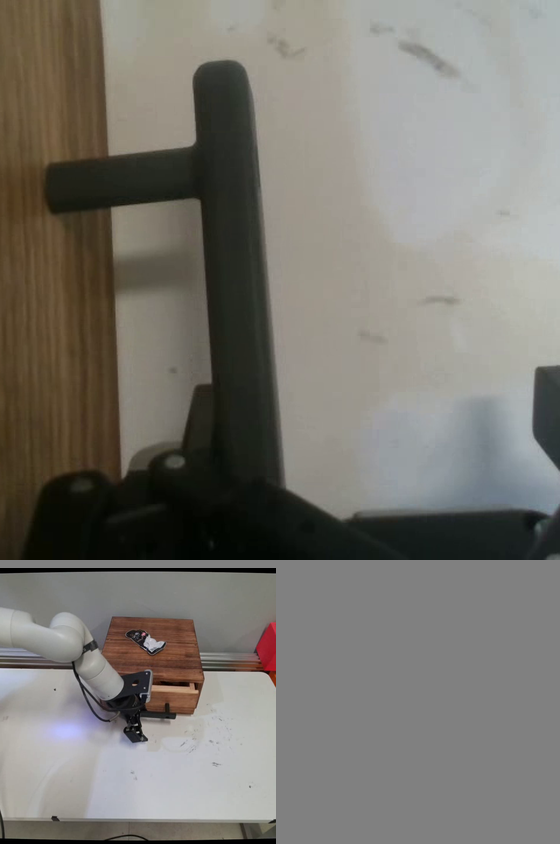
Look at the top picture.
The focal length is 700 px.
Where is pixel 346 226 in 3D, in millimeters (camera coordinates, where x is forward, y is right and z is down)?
(251, 24, -19)

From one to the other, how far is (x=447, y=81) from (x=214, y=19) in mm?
89

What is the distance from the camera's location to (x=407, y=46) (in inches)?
10.31

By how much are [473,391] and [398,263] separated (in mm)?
50

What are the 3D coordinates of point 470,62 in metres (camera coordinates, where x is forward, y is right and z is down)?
(0.261, 0.069, -0.079)

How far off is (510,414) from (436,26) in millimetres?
141

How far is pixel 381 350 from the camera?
243mm

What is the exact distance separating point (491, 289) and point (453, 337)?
0.022m

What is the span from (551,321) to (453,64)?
9.8cm

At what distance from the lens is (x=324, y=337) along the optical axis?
9.63 inches

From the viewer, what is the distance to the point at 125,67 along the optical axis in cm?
26.2

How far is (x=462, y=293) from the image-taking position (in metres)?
0.246

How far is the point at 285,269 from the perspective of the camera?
24.9 centimetres

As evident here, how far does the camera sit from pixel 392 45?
0.860ft

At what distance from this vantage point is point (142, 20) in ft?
0.871

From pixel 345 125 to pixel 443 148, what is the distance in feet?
0.116

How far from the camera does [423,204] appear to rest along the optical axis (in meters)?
0.252

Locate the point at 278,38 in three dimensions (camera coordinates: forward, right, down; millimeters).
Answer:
(264, -1, -90)
